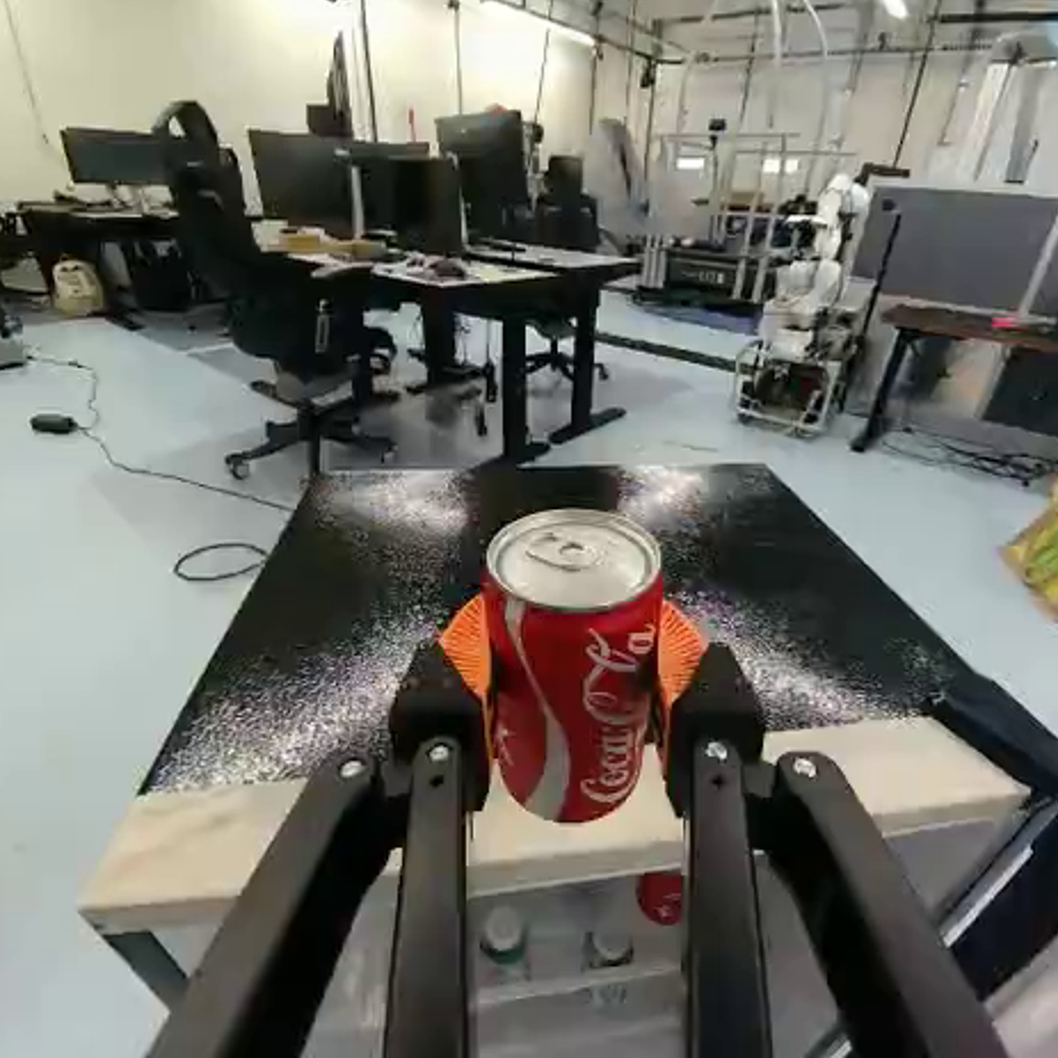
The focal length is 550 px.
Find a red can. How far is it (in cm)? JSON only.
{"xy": [570, 583], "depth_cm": 16.6}
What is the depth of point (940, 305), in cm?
285.7
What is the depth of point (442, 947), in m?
0.089
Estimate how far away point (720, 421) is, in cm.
309.1
